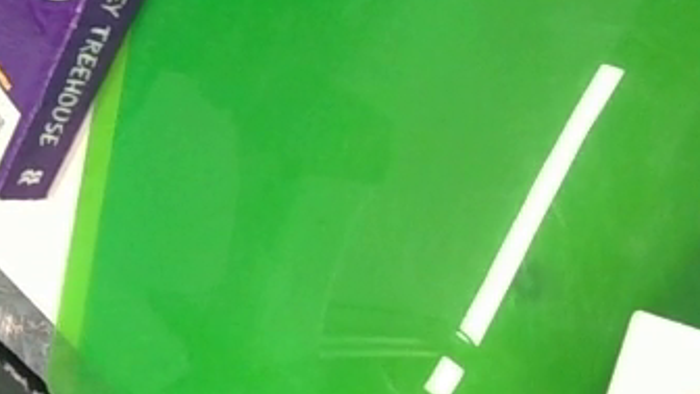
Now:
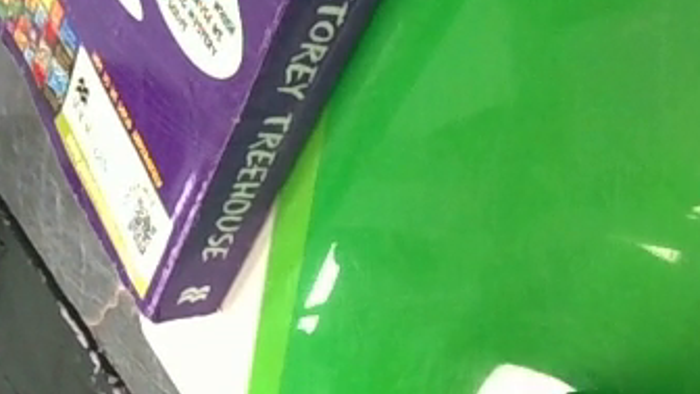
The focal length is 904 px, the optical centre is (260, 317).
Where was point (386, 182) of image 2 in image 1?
[176, 66]
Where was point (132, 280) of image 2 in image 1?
out of view
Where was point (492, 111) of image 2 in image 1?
[242, 5]
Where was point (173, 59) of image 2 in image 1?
out of view
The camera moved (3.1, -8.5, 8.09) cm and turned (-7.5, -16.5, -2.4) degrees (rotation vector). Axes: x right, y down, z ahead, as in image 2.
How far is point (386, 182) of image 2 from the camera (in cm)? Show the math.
Same point in image 1: (176, 66)
Lens distortion: small
Corrected for the turn = (176, 66) rotated by (7.5, 16.5, 2.4) degrees = (455, -71)
Parallax in y = -71 - 182 = -253 px
Pixels from centre = -71 - 317 = -388 px
Depth = (focal length × move down - pixels from centre × move ahead) / parallax = (904 × (-8.5) - (-388) × 8.09) / (-253) = (-7684 - (-3138.92)) / (-253) = -4545.08 / (-253) = 18.0 cm
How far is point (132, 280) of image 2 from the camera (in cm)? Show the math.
Same point in image 1: out of view, so can't triangulate
Estimated depth ≈ 23.3 cm
